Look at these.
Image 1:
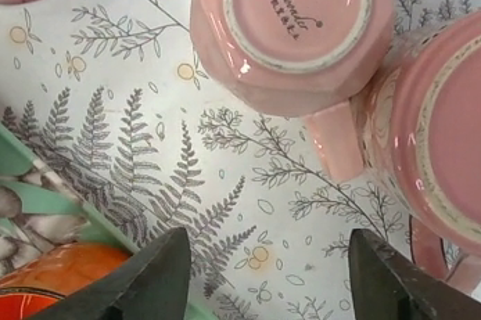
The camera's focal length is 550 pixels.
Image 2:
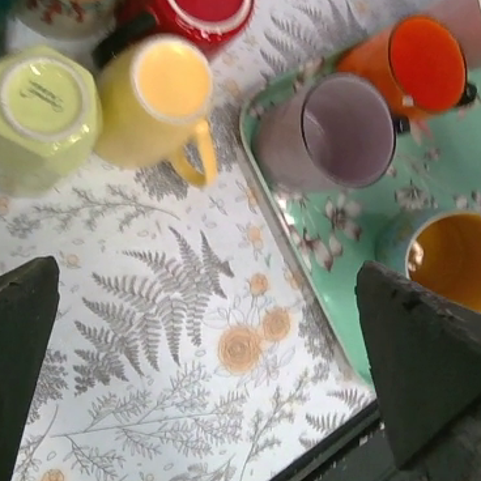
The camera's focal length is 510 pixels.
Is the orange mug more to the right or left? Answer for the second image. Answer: Right.
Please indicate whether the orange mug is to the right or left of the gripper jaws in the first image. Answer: Left.
